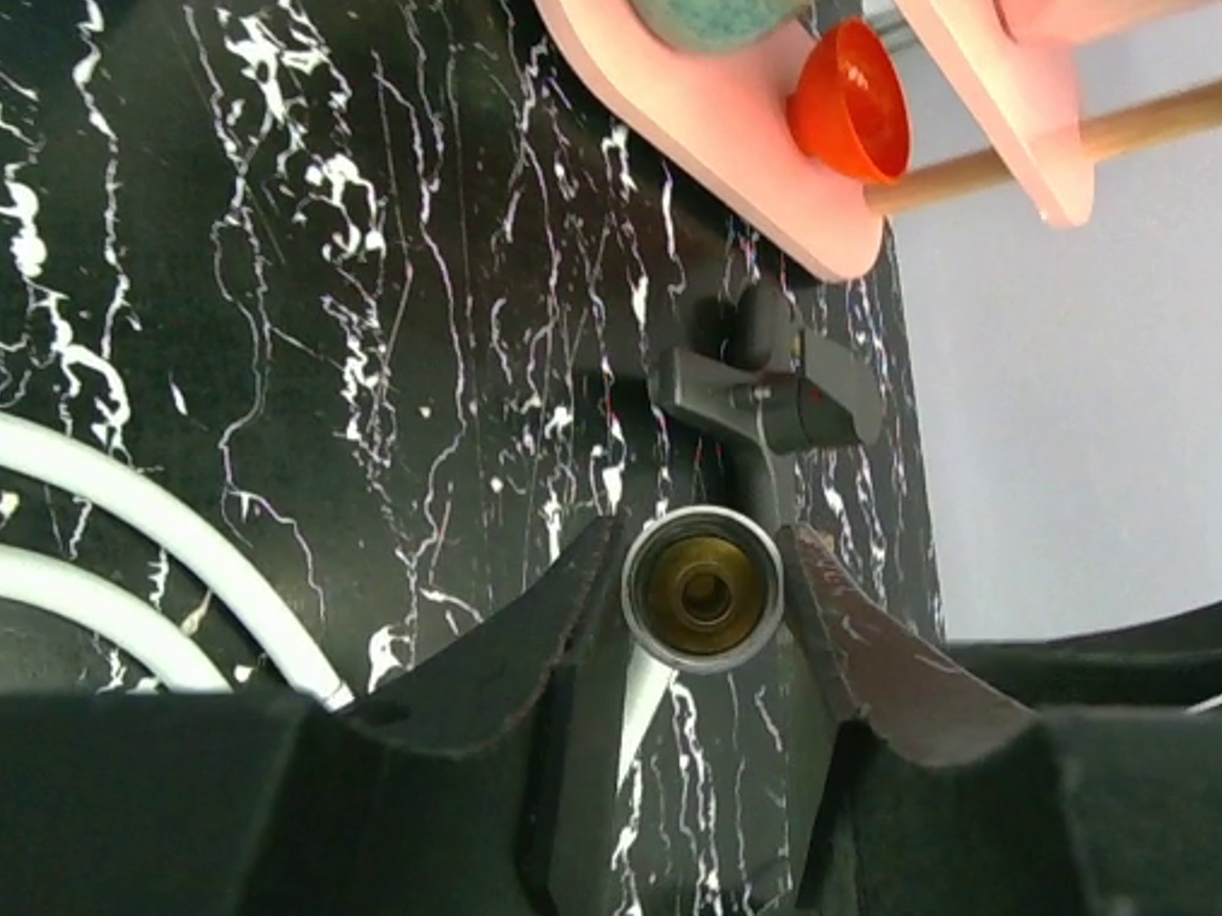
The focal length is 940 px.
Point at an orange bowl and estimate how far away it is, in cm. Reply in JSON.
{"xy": [844, 112], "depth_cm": 60.0}
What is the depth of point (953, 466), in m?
0.897
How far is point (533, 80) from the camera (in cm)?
48.6
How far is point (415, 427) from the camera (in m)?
0.392
